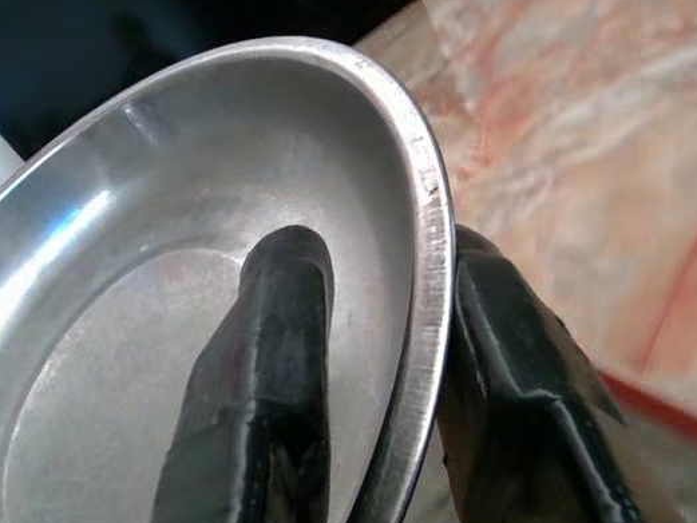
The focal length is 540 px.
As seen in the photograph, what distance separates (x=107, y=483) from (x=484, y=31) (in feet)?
1.933

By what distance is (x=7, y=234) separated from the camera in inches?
7.45

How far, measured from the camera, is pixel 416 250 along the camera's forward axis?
0.080 meters

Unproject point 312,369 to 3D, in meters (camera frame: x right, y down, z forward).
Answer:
(-0.004, 0.013, 0.063)

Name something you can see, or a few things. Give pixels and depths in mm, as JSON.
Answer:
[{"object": "steel plate", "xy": [114, 353], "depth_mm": 160}]

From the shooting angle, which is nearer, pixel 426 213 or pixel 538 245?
pixel 426 213

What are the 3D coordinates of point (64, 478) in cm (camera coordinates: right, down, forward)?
(-7.6, 5.8, 14.0)

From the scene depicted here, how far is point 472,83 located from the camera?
0.484 m

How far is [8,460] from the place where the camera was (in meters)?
0.154

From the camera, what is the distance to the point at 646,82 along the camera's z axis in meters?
0.306

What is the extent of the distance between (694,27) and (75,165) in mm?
353

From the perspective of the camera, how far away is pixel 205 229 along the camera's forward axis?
0.559 ft

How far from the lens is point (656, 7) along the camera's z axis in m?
0.390

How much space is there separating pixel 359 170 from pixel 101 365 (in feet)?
0.325

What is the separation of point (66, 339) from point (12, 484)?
48mm

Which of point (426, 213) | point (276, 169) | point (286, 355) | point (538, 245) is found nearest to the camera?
point (286, 355)

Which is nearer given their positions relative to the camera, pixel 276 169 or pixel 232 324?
pixel 232 324

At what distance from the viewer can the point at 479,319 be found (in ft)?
0.225
